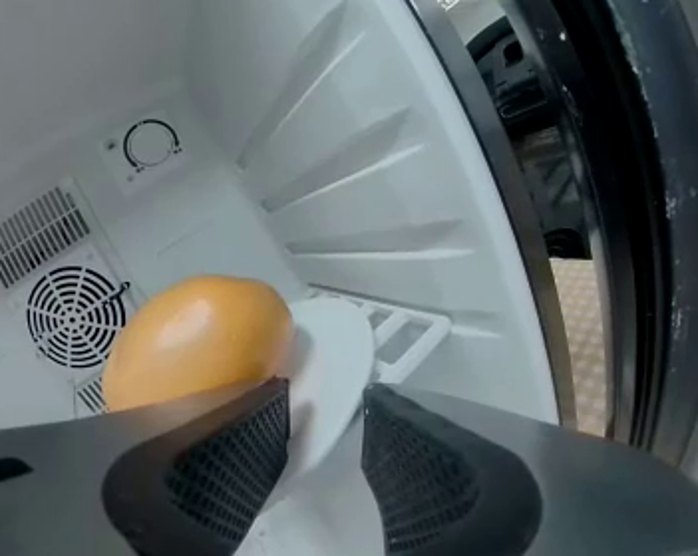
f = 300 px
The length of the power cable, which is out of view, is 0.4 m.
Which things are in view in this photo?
The view includes a rounded orange object, a white plate-like object, a white slotted rack, a circular fan grille, a dial, a rectangular vent and two dark gripper fingers.
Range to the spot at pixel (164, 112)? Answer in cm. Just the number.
19.8
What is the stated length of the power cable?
0.4 m
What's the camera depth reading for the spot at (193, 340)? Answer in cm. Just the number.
11.0
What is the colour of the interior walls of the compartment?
The interior walls of the compartment are white.
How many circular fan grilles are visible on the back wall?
There is one circular fan grille visible on the back wall.
